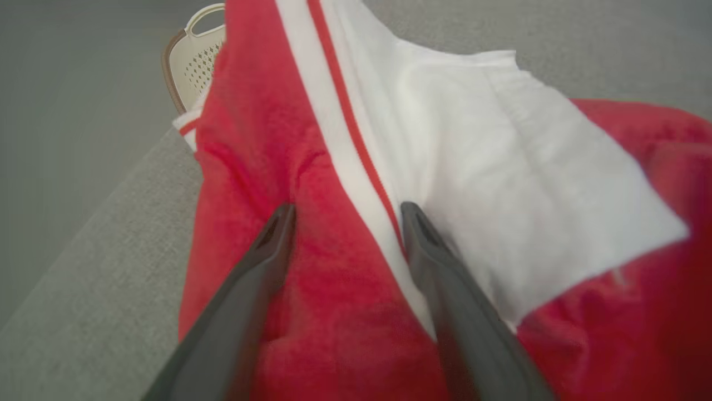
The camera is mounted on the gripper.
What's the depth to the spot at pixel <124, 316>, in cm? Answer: ~10.6 centimetres.
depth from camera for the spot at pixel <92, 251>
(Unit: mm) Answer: ~124 millimetres.
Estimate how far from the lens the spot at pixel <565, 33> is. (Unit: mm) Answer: ~147 millimetres.
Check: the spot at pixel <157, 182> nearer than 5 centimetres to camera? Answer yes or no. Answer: No.
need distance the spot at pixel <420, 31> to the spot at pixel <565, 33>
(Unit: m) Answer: ~0.080 metres.
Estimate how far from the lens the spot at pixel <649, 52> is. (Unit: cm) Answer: ~13.6 centimetres.
